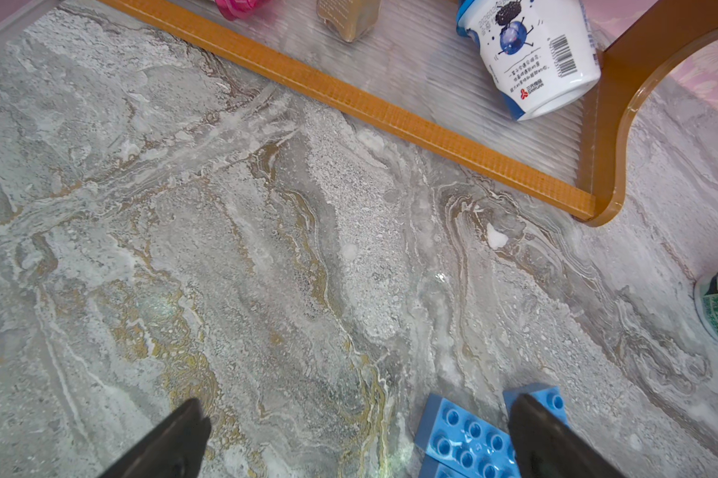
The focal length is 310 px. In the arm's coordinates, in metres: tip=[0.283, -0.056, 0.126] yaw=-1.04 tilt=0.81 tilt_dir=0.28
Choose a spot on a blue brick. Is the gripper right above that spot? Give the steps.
Blue brick: pixel (470, 446)
Going straight down, the gripper lands at: (314, 373)
Error right in the image ≈ 0.095 m
Error up in the image ≈ -0.040 m
Image right, in the arm's axes = (cos(yaw), sin(yaw)) = (cos(-1.04), sin(-1.04)) = (0.506, -0.862)
Image up, in the arm's axes = (-sin(yaw), cos(yaw)) = (0.862, 0.506)
Move = error right × image right + error up × image up = 0.095 × (0.506, -0.862) + (-0.040) × (0.862, 0.506) = (0.014, -0.102) m
New position = tip + move = (0.283, -0.056) + (0.014, -0.102) = (0.297, -0.158) m
Distance to move = √(0.014² + (-0.102)²) = 0.103 m
Lined up (within 0.02 m)? 0.103 ≥ 0.02, so no
